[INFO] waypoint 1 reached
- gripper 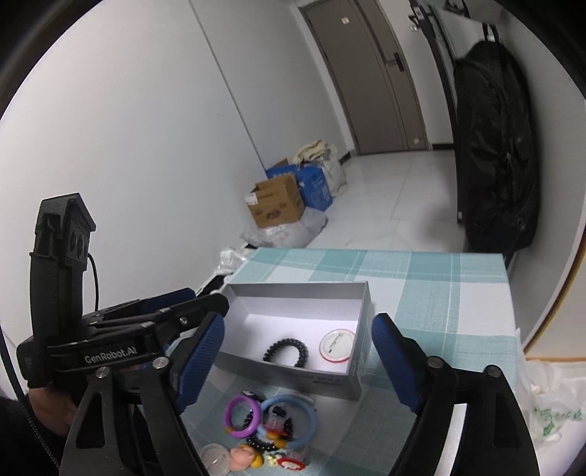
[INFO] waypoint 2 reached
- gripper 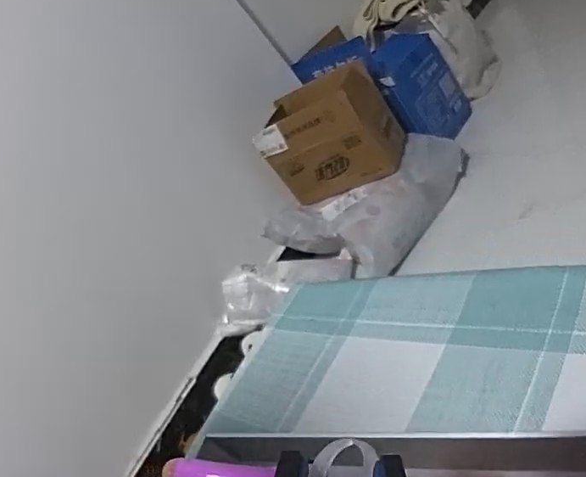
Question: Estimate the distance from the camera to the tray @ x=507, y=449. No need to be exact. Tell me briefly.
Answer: Looks like 14 cm.

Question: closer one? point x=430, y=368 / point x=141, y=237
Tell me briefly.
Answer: The nearer one is point x=430, y=368.

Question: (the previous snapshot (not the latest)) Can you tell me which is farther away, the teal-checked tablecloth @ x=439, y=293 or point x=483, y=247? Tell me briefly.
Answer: Point x=483, y=247 is deeper.

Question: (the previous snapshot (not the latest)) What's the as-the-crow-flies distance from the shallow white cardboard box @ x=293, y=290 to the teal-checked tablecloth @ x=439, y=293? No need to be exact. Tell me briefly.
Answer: Around 17 cm.

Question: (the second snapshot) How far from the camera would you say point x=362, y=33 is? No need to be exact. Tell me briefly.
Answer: That's 136 cm.

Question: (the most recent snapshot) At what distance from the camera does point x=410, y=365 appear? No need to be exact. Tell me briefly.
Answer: Approximately 27 cm.

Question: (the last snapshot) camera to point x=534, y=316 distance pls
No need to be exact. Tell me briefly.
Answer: 24 cm from the camera.

